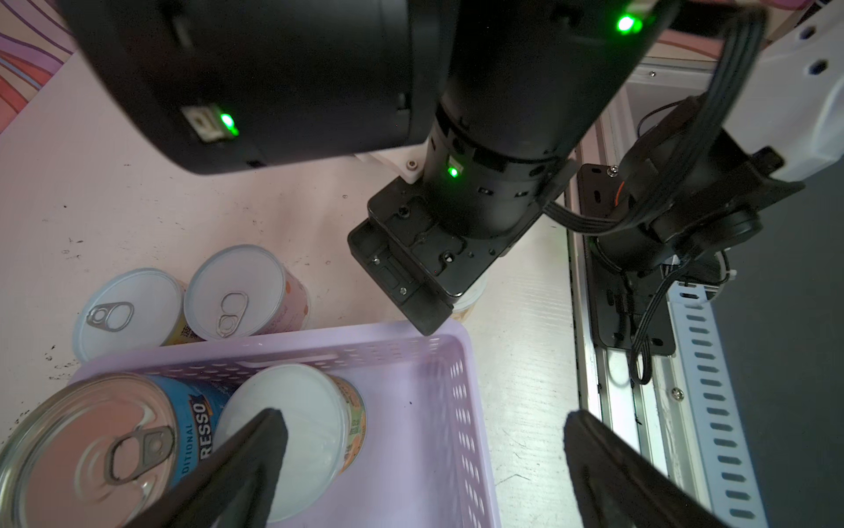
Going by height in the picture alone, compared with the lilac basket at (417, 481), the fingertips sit higher.
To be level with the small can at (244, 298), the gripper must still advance 12.8 cm.
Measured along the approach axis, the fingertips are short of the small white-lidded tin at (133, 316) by 11.7 cm.
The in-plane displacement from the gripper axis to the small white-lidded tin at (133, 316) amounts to 21.8 cm left and 4.8 cm down.
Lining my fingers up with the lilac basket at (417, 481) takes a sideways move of 0.4 cm left.
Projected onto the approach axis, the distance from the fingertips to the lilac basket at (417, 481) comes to 7.1 cm.
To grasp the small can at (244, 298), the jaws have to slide left.
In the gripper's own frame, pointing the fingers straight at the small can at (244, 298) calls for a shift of 13.7 cm left and 3.9 cm down.
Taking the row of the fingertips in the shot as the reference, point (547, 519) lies below it.
